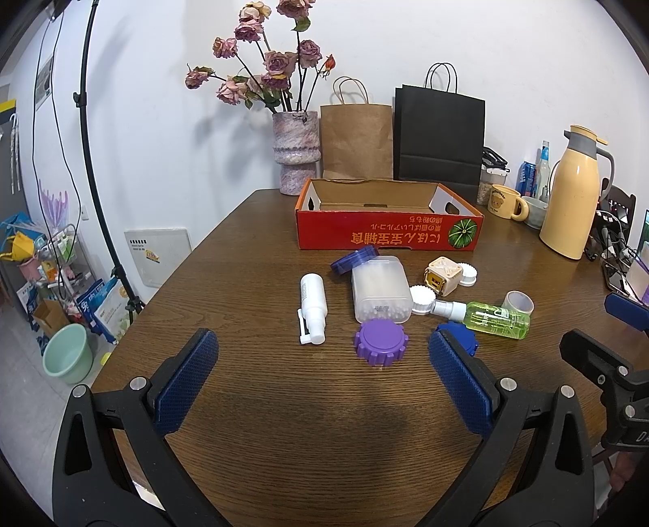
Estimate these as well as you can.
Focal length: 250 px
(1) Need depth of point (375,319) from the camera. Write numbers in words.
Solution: twenty-six centimetres
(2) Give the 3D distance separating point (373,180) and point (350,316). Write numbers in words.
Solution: thirty-nine centimetres
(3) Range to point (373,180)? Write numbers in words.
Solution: fifty-six centimetres
